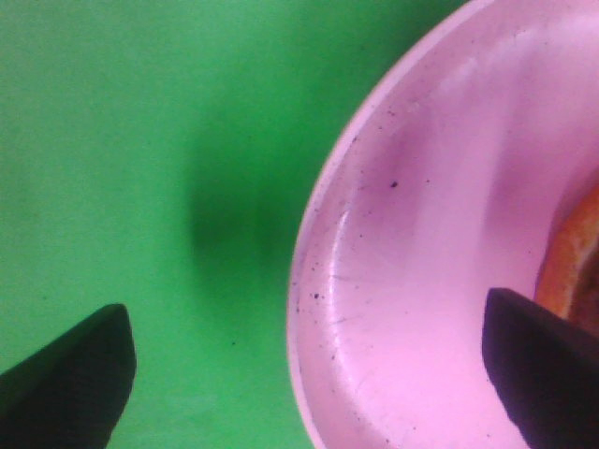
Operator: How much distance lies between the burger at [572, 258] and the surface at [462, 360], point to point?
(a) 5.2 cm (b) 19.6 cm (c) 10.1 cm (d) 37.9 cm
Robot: a
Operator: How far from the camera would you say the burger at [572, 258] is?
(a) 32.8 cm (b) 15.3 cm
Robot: b
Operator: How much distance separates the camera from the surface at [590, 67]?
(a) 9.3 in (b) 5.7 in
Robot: b
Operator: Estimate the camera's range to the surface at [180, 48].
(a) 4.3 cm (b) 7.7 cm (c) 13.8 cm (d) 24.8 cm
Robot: c
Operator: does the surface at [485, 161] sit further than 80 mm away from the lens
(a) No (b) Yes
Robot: b
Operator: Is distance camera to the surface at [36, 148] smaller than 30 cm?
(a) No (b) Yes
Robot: b
